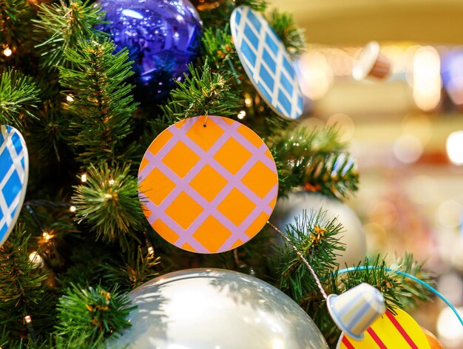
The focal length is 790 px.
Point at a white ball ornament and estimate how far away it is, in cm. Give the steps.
Pixel: (333, 211)
Opposite edges: (279, 198), (365, 245)
Span in pixels = √((365 - 279)² + (245 - 198)²) = 98 px
True span ≈ 8.4 cm
Depth = focal length × true span / span in pixels = 790 × 8.4 / 98 = 67.7 cm
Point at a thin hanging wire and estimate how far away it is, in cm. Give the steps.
Pixel: (302, 259)
Opposite edges: (268, 220), (327, 298)
Span in pixels = √((327 - 268)² + (298 - 220)²) = 98 px
True span ≈ 6.7 cm
Depth = focal length × true span / span in pixels = 790 × 6.7 / 98 = 54.0 cm
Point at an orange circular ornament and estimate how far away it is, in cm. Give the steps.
Pixel: (208, 183)
Opposite edges: (140, 189), (277, 179)
Span in pixels = √((277 - 140)² + (189 - 179)²) = 137 px
True span ≈ 9.8 cm
Depth = focal length × true span / span in pixels = 790 × 9.8 / 137 = 56.5 cm
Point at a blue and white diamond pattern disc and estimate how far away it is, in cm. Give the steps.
Pixel: (265, 62)
Opposite edges: (237, 7), (295, 117)
Span in pixels = √((295 - 237)² + (117 - 7)²) = 124 px
True span ≈ 10.0 cm
Depth = focal length × true span / span in pixels = 790 × 10.0 / 124 = 63.7 cm
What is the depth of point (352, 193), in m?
0.727
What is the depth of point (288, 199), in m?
0.671
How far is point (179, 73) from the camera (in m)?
0.611
